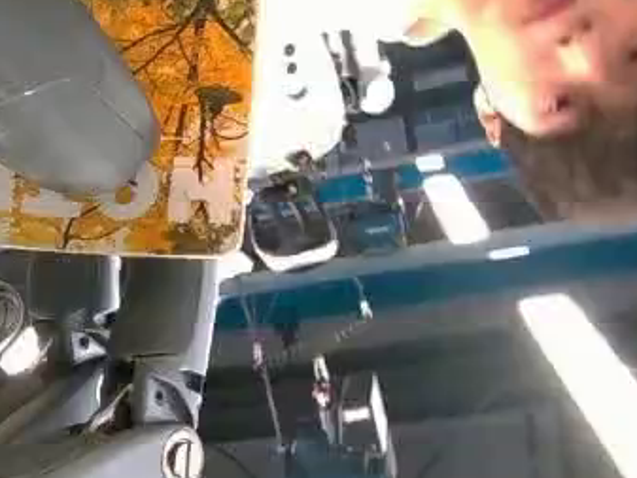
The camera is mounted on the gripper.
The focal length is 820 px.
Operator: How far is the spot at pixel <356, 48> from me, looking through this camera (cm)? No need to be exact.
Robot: 227 centimetres
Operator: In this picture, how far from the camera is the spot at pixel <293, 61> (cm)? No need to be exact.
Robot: 205 centimetres
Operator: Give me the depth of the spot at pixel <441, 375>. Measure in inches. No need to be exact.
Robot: 151 inches
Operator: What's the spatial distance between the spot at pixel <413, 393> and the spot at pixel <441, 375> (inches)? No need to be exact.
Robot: 6 inches
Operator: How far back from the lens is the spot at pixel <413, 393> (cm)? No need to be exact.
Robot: 385 centimetres
